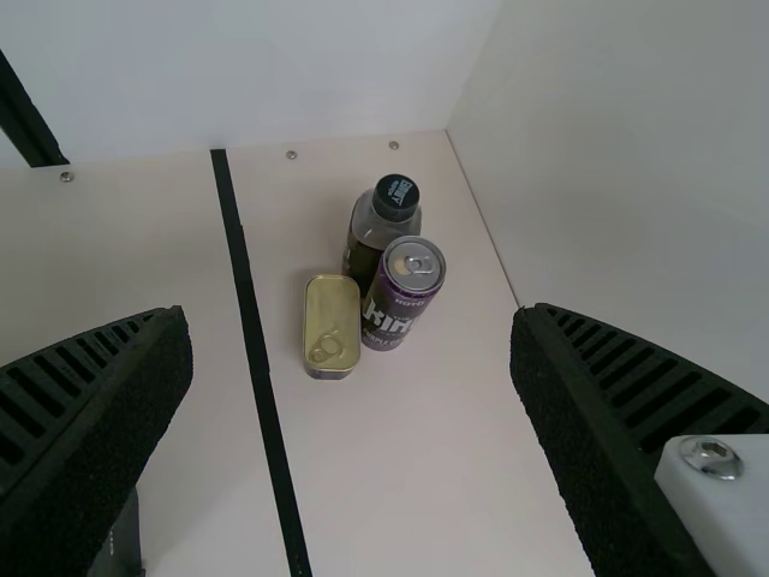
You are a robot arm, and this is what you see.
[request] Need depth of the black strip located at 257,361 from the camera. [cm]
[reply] 48.8 centimeters
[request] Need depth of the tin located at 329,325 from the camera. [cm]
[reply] 47.1 centimeters
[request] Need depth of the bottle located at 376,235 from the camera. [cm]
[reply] 43.0 centimeters
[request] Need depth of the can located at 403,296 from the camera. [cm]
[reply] 39.4 centimeters
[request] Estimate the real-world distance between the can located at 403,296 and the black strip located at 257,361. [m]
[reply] 0.187 meters
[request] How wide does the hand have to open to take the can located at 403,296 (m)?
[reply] 0.051 meters
